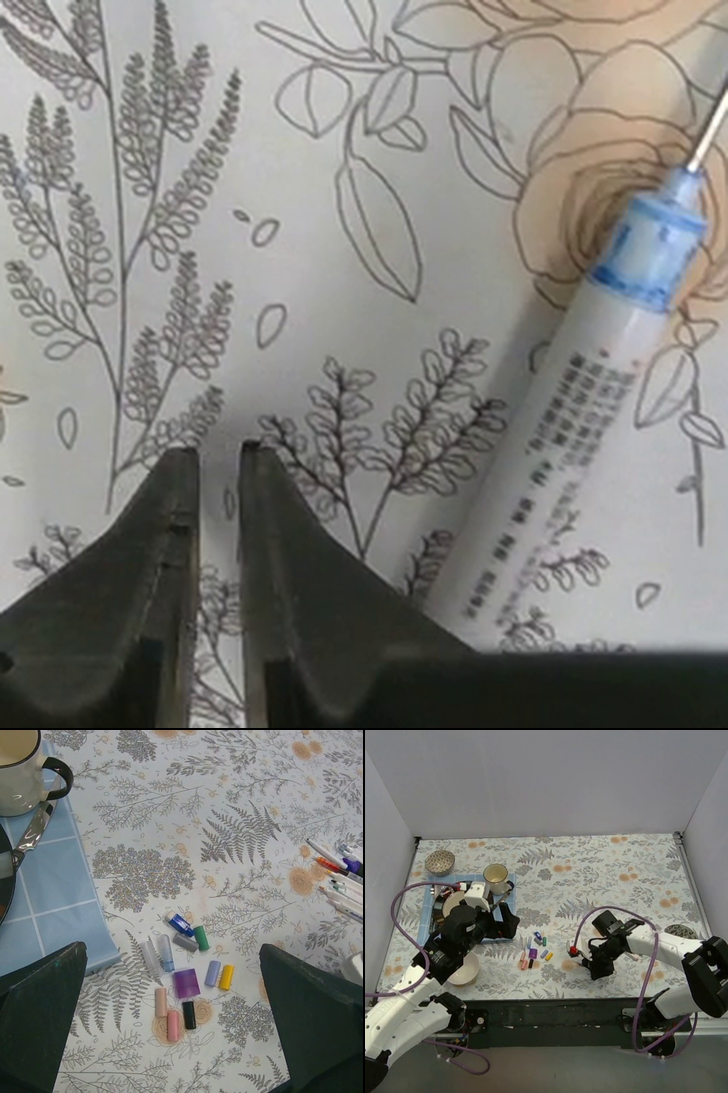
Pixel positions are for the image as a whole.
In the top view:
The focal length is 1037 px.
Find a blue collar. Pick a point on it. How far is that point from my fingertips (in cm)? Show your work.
Where the fingertips would meet: at (220, 470), depth ≈ 14.9 cm
Blue collar: at (650, 251), depth ≈ 12.4 cm
Forward = object depth - fingertip depth = 12.4 - 14.9 = -2.5 cm
Right of the fingertips ≈ 5.2 cm
Down from the fingertips ≈ -3.0 cm
Distance = sqrt(forward^2 + right^2 + down^2) = sqrt((-2.5)^2 + 5.2^2 + (-3.0)^2) = 6.5 cm
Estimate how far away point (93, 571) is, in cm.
10.1
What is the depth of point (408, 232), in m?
0.14
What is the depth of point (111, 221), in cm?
14.7
